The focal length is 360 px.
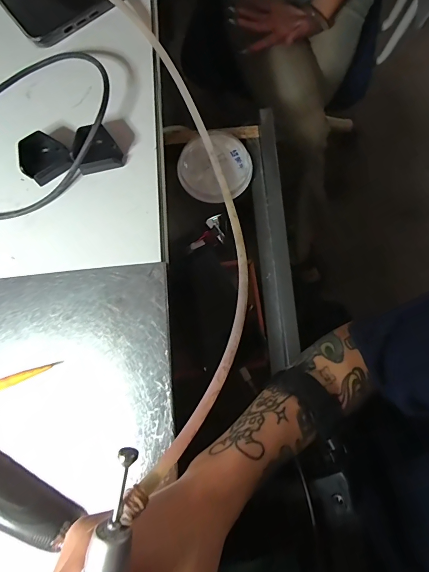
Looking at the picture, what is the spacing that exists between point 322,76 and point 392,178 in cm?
65.4

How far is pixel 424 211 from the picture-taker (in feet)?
3.69

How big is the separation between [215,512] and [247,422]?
0.06 meters

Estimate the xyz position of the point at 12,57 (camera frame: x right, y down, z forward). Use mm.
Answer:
(-189, -215, 330)

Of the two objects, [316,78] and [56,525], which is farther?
[316,78]

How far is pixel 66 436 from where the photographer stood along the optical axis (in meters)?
0.34

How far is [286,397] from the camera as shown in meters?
0.29

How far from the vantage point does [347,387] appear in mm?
305

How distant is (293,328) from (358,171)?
0.98 meters

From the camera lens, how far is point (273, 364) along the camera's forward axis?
387 millimetres

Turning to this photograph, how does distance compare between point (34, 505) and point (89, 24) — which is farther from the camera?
point (89, 24)

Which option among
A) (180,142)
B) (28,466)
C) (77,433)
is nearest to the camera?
(28,466)

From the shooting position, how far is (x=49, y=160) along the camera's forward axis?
313 mm

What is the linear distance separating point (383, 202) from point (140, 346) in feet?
3.70

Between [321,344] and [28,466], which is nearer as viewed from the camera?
[28,466]

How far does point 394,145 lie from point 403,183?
0.13 metres

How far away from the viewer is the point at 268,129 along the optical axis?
40.2 cm

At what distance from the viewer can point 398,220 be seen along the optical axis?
1.15m

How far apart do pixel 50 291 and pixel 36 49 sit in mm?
231

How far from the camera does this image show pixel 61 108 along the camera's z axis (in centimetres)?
31.9

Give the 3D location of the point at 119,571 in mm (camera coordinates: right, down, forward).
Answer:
(-39, 120, 168)

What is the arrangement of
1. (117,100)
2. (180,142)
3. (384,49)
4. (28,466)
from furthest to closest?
(384,49) → (180,142) → (117,100) → (28,466)

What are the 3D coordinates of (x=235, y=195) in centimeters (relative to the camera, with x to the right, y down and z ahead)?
(2.5, -10.5, 40.3)
